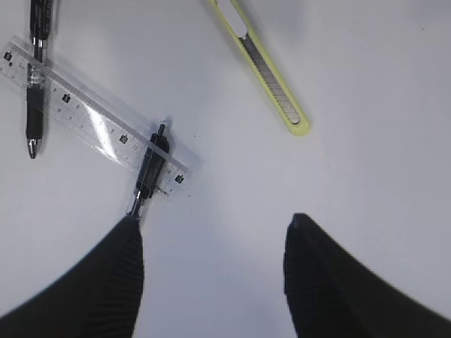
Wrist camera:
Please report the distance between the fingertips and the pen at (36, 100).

roughly 21.8 centimetres

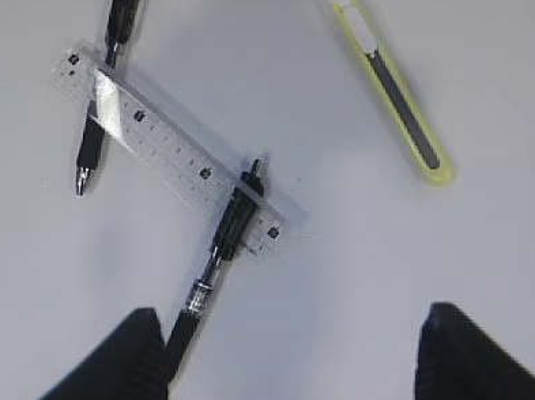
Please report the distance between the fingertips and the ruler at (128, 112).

roughly 27.5 centimetres

